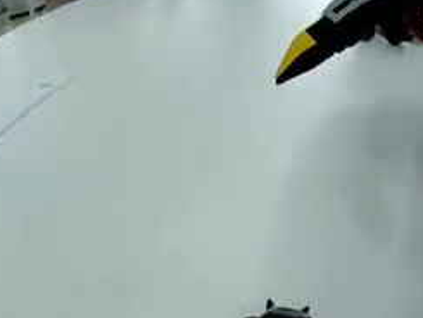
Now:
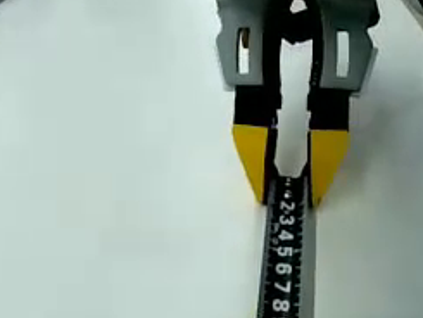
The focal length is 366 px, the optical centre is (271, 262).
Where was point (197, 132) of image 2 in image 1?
[264, 160]
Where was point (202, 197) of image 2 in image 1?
[258, 215]
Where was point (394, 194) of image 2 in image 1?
[417, 248]
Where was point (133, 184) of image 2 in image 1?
[201, 189]
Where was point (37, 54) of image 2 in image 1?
[127, 51]
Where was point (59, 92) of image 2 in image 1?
[145, 93]
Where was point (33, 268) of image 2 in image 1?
[98, 236]
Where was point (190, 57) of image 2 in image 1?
[268, 93]
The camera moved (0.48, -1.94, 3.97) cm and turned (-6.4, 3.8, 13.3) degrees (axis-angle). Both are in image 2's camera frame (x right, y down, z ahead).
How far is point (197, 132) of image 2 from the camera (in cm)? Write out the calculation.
Match in image 1: (264, 160)
Lens distortion: too large to triangulate
Estimated depth ≈ 26.4 cm
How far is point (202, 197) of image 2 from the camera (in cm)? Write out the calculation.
Match in image 1: (258, 215)
Lens distortion: small
Without the rotation = (258, 215) rotated by (6.4, -3.8, -13.3) degrees = (218, 180)
Shift in y = 180 - 197 = -17 px
Pixels from centre = 180 - 262 = -82 px
Depth = (focal length * move down - pixels from centre * move ahead) / shift = (366 * (-1.94) - (-82) * 3.97) / (-17) = (-710.04 - (-325.54)) / (-17) = -384.5 / (-17) = 22.6 cm
